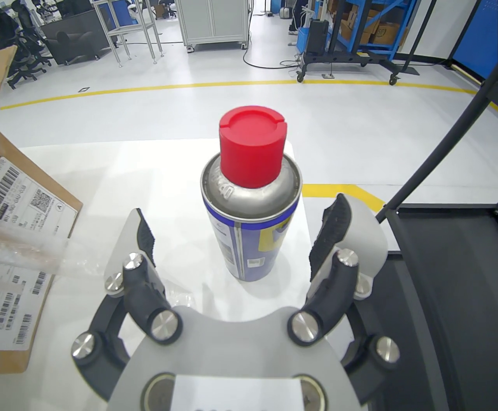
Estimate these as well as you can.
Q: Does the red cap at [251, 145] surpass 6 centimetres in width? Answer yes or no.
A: No
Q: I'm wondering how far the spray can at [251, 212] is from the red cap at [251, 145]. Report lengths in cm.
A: 3.7
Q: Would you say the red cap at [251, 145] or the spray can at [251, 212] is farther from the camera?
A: spray can
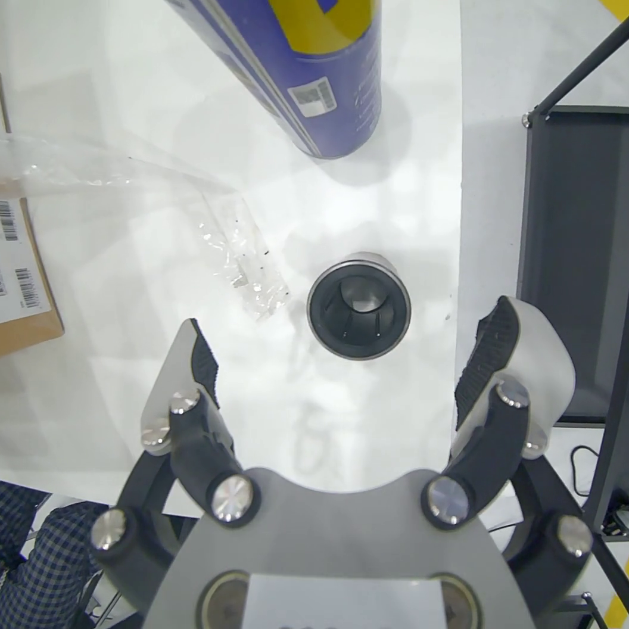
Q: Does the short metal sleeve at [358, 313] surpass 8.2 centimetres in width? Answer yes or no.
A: No
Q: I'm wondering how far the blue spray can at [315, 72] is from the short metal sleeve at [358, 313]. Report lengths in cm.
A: 10.3
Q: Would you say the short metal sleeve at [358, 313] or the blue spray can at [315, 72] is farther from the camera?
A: short metal sleeve
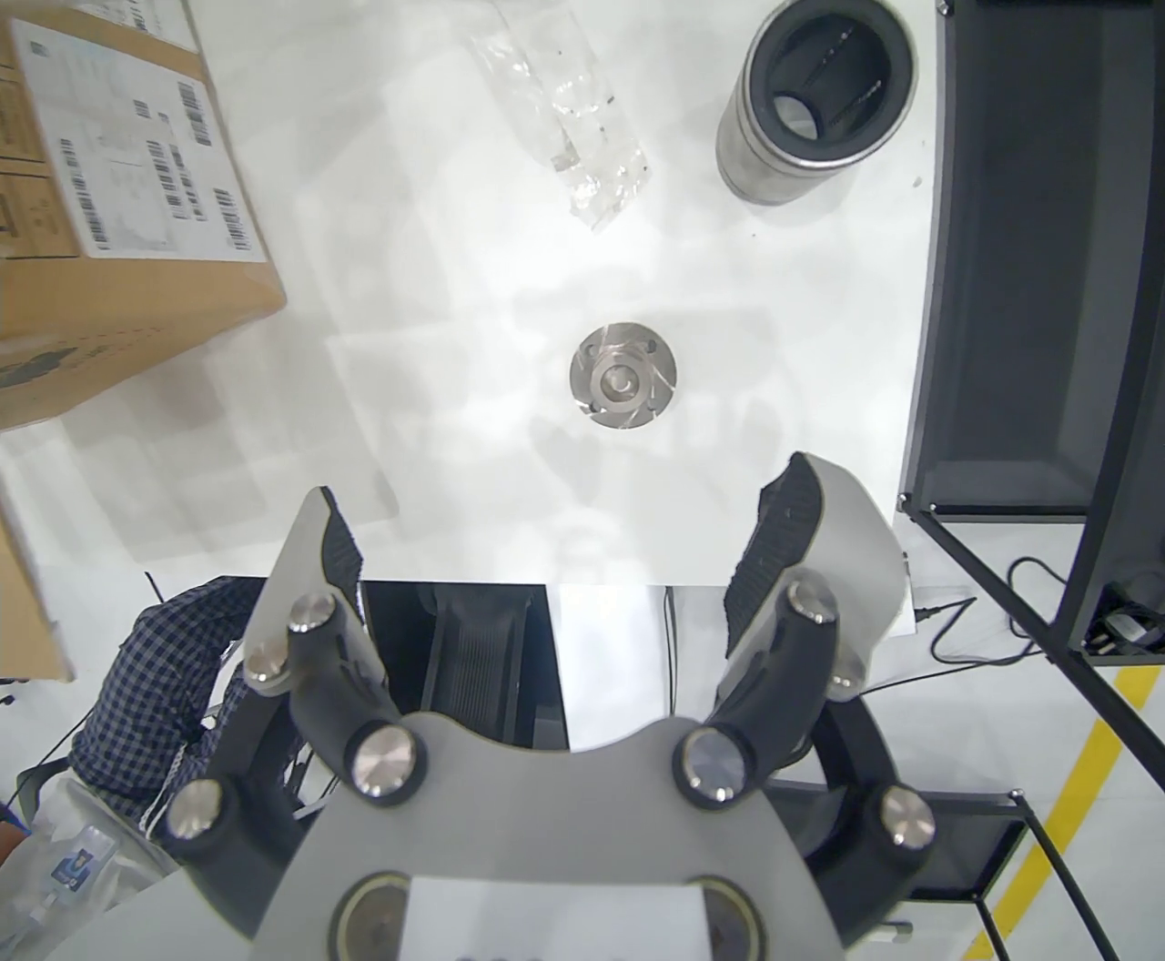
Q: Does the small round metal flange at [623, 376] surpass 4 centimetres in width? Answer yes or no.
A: Yes
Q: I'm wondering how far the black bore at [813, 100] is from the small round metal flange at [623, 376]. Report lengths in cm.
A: 14.4
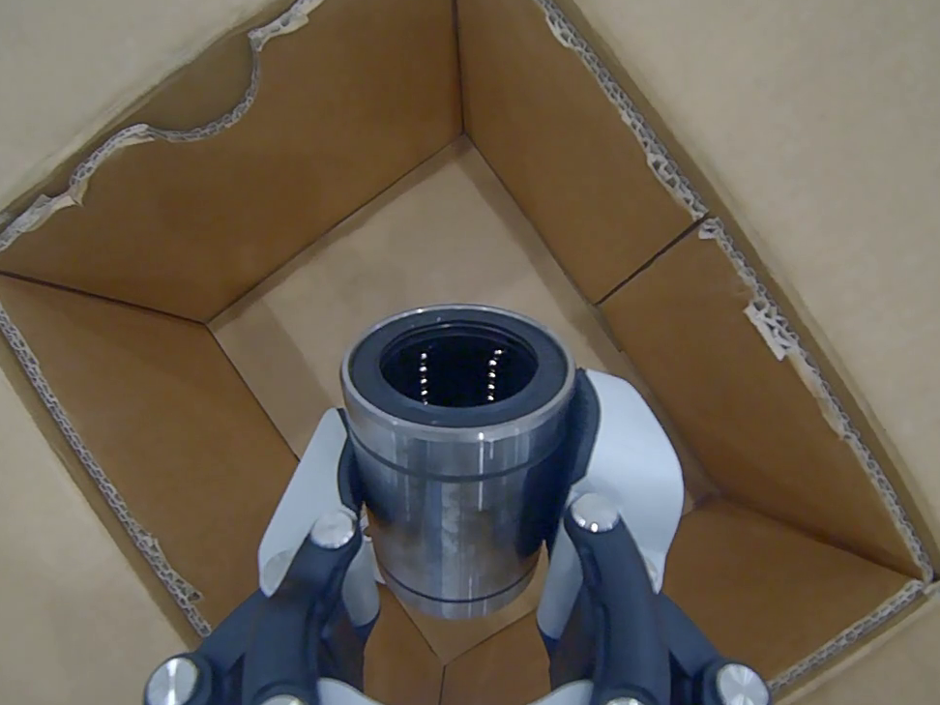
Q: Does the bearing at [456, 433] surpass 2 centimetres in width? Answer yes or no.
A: Yes
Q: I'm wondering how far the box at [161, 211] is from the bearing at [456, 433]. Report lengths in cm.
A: 20.0
